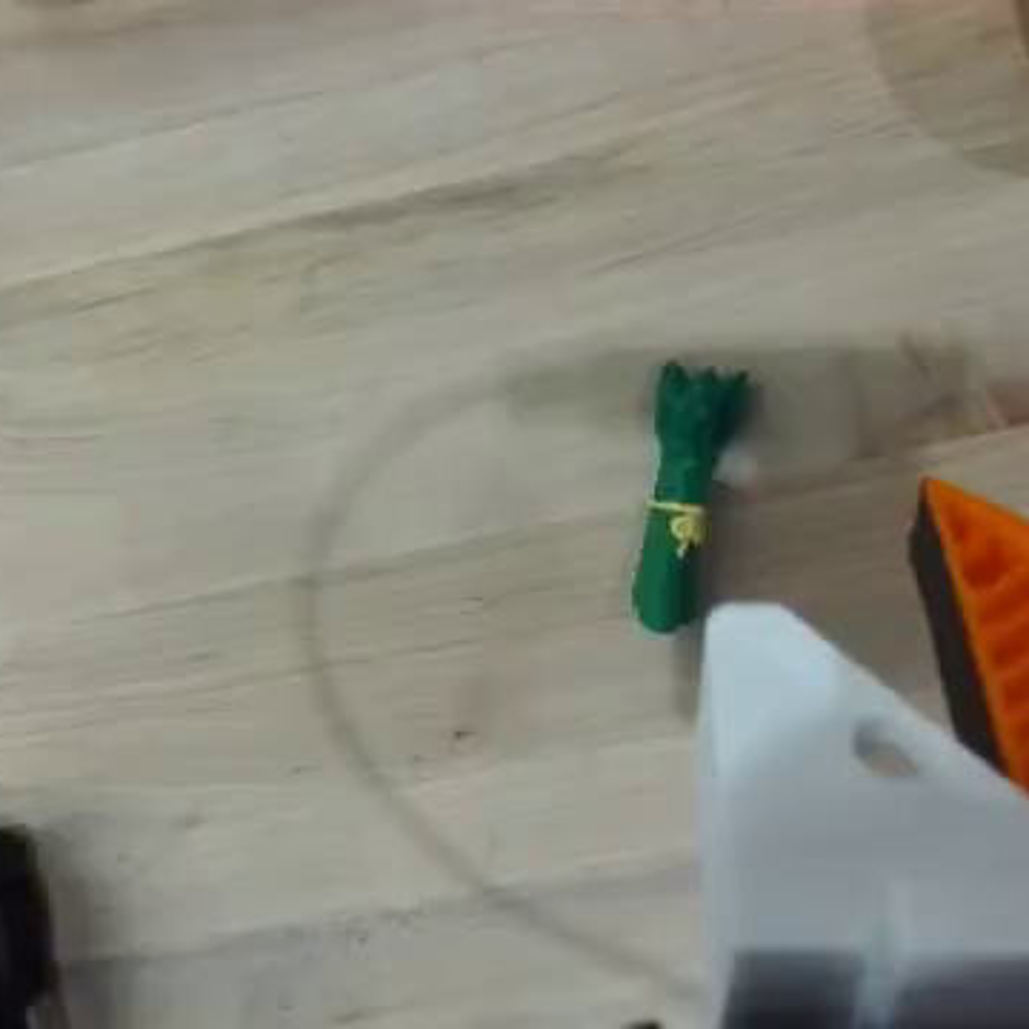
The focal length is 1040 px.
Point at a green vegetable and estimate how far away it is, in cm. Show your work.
Location: (681, 493)
Edge pixels: (668, 631), (706, 365)
Apparent size = sqrt((706 - 668)^2 + (631 - 365)^2) = 269 px
Real size: about 10.4 cm
Distance = focal length * real size / apparent size = 1040 * 10.4 / 269 = 40.2 cm
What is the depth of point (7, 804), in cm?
42.2
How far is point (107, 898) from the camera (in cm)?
41.7
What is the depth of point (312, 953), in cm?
41.0
